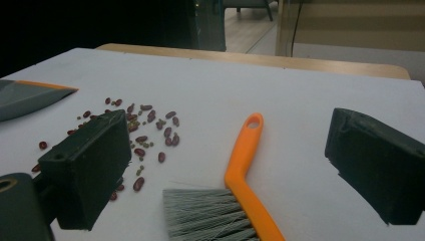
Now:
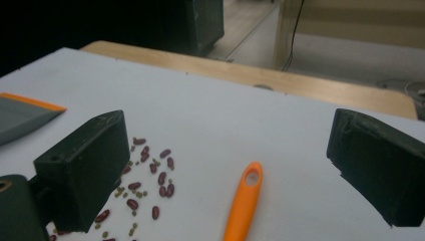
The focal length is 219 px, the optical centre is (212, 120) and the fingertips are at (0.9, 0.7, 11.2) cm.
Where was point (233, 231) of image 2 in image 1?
[236, 162]
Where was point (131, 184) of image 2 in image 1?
[139, 137]
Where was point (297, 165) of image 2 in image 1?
[297, 116]
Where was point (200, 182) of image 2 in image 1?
[204, 133]
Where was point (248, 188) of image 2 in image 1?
[250, 130]
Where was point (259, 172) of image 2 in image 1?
[260, 119]
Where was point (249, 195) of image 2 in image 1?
[251, 135]
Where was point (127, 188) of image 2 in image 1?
[135, 141]
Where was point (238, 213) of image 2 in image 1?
[240, 148]
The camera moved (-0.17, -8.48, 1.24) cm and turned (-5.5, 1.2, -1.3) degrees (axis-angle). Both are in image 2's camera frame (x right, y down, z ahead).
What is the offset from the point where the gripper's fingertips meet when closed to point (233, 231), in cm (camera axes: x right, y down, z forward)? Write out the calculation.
In image 1: (236, 162)
Lens distortion: small
Corrected for the turn = (236, 162) rotated by (5.5, -1.2, 1.3) degrees = (230, 141)
Disparity in y = 141 - 231 = -90 px
Pixels from centre = 141 - 120 = 21 px
Depth = (focal length * move down - pixels from centre * move ahead) / disparity = (219 * (-8.48) - 21 * 1.24) / (-90) = (-1857.12 - 26.04) / (-90) = -1883.16 / (-90) = 20.9 cm
Right of the camera = (x - centre x) * depth / focal length = (233 - 212) * 20.9 / 219 = 2.0 cm
Down from the camera = (y - centre y) * depth / focal length = (231 - 120) * 20.9 / 219 = 10.6 cm
Offset = (right, down, depth) - fingertips = (2.0, 10.6, 20.9) - (0.9, 0.7, 11.2) = (1.1, 9.9, 9.7) cm
Between the fingers? no
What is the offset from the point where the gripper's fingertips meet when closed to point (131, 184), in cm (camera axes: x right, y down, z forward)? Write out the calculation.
In image 1: (139, 137)
Lens distortion: small
Corrected for the turn = (139, 137) rotated by (5.5, -1.2, 1.3) degrees = (134, 114)
Disparity in y = 114 - 184 = -70 px
Pixels from centre = 114 - 120 = -6 px
Depth = (focal length * move down - pixels from centre * move ahead) / disparity = (219 * (-8.48) - (-6) * 1.24) / (-70) = (-1857.12 - (-7.44)) / (-70) = -1849.68 / (-70) = 26.4 cm
Right of the camera = (x - centre x) * depth / focal length = (131 - 212) * 26.4 / 219 = -9.8 cm
Down from the camera = (y - centre y) * depth / focal length = (184 - 120) * 26.4 / 219 = 7.7 cm
Offset = (right, down, depth) - fingertips = (-9.8, 7.7, 26.4) - (0.9, 0.7, 11.2) = (-10.7, 7.0, 15.2) cm
Between the fingers? no
